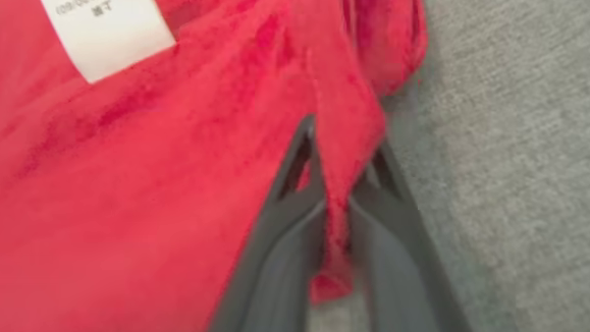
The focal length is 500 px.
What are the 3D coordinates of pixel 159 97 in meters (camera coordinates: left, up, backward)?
(0.037, 0.019, -0.139)

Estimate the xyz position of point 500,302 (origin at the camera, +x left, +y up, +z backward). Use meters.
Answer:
(-0.038, -0.025, -0.095)

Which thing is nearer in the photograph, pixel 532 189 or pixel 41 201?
pixel 532 189

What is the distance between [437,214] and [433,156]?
0.012 m

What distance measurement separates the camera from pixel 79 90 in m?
0.149

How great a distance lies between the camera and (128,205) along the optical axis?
5.25 inches

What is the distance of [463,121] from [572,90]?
22 millimetres

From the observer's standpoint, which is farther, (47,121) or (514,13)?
(47,121)

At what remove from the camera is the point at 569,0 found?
0.099m

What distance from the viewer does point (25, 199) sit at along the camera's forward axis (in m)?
0.151

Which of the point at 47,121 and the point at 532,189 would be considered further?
the point at 47,121

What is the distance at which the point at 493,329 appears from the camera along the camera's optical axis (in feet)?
0.311

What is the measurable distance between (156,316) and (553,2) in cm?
11.0

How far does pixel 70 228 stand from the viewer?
14.1 centimetres

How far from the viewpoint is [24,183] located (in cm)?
15.2

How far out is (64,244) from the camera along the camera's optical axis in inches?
5.47

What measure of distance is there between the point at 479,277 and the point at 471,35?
0.051 m

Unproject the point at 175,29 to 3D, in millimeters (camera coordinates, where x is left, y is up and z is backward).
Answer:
(34, 39, -142)

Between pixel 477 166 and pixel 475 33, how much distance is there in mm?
30

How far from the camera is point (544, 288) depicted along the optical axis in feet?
0.302

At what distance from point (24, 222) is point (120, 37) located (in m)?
0.059
